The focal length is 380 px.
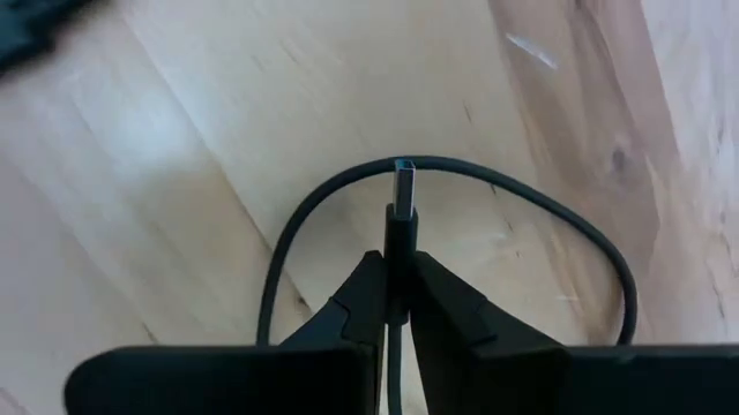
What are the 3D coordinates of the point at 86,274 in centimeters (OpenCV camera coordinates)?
(-8.5, 2.1, 11.2)

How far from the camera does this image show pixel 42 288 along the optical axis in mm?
111

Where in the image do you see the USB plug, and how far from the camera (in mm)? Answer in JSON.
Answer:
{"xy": [401, 208], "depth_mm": 99}

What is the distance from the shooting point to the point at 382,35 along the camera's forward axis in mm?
110

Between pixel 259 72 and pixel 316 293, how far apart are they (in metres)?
0.07

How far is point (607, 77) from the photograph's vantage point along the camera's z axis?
12.4 centimetres

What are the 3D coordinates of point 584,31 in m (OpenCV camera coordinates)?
(0.070, -0.056, 0.119)

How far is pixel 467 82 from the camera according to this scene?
0.383 feet

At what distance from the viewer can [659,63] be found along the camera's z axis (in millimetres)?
126

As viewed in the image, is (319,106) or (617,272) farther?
(617,272)

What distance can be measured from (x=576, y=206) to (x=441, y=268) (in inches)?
2.81

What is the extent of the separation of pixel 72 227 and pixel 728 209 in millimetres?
229

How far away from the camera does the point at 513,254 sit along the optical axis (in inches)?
5.26

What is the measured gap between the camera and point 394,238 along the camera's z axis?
0.10 m

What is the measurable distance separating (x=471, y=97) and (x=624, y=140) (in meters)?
0.06

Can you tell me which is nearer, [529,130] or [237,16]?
[237,16]

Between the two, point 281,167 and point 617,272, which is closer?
point 281,167

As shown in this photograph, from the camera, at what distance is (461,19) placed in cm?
11.2
